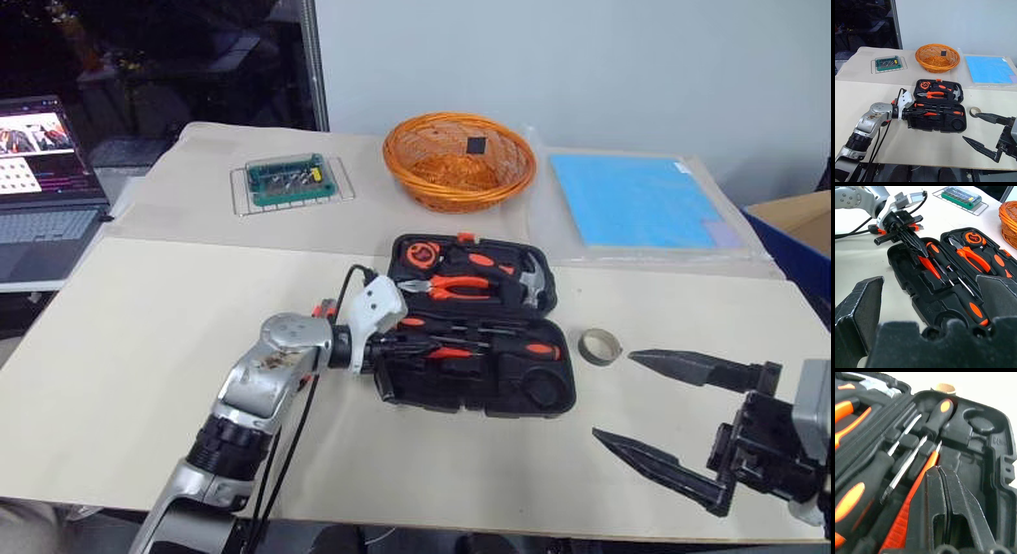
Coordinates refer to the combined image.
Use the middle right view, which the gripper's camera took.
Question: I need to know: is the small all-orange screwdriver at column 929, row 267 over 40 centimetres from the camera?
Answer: no

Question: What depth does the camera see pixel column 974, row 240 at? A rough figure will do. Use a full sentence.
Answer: Seen from the camera, pixel column 974, row 240 lies at a depth of 39 centimetres.

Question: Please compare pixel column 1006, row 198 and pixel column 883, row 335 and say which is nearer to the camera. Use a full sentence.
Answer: Comparing how far pixel column 1006, row 198 and pixel column 883, row 335 are from the camera, the nearer is pixel column 883, row 335.

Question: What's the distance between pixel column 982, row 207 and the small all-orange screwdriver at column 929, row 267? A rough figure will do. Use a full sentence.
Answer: The estimated distance from the small all-orange screwdriver at column 929, row 267 to pixel column 982, row 207 is 45 centimetres.

